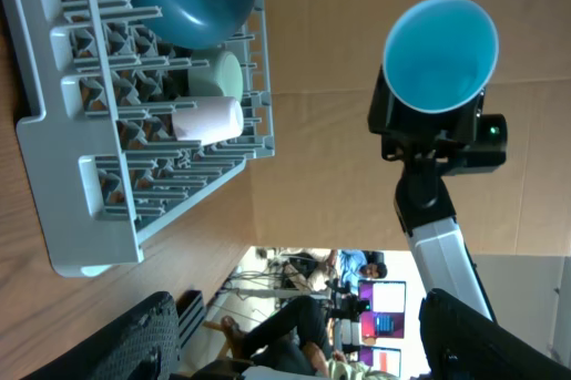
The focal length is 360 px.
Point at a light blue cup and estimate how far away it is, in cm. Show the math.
Position in the image: (441, 51)
Endpoints: (402, 15), (478, 91)
Apparent span = √((478 − 402)² + (91 − 15)²) = 107 px
Real span ≈ 7.9 cm
Distance = focal length × real span ÷ apparent span = 360 × 7.9 ÷ 107 = 26.6 cm
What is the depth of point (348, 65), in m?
0.824
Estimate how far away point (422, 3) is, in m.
0.249
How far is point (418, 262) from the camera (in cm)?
40.6
